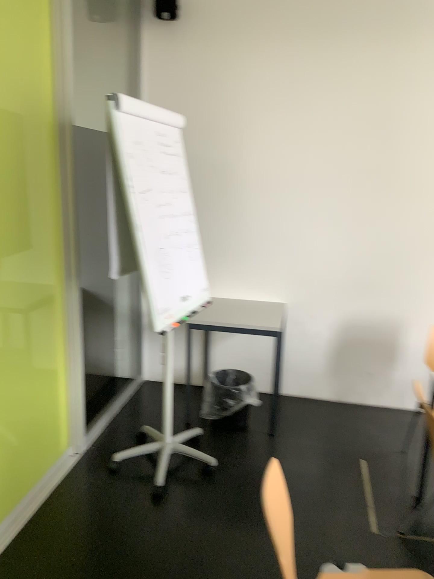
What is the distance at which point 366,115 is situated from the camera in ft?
10.3

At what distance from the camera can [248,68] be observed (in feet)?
10.6

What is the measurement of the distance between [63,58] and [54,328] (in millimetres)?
1310

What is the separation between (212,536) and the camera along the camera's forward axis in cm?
220

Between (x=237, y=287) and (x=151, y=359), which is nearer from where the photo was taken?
(x=237, y=287)

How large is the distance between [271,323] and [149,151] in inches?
51.6

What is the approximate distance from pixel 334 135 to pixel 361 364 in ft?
5.30

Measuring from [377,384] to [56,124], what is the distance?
273 centimetres

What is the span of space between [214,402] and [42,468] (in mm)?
1116

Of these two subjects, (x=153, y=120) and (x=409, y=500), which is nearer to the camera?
(x=153, y=120)

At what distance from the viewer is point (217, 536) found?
2207 mm

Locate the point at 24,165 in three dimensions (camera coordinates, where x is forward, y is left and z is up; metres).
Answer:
(2.12, 0.84, 0.52)

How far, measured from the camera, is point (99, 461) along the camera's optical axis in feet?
9.01

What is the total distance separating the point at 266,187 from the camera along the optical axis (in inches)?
132

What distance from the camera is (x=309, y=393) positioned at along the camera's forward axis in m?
3.62

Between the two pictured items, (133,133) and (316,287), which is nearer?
(133,133)

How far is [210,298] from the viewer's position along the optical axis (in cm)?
325

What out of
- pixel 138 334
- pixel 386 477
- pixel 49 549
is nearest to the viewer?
pixel 49 549

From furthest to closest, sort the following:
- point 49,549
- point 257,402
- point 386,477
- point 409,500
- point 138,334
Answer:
1. point 138,334
2. point 257,402
3. point 386,477
4. point 409,500
5. point 49,549

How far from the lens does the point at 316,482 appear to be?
262 centimetres

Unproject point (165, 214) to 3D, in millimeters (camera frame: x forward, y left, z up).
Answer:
(2453, 260, 347)

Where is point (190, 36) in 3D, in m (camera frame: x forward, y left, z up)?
(3.25, 0.18, 1.67)

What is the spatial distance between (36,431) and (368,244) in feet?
7.76
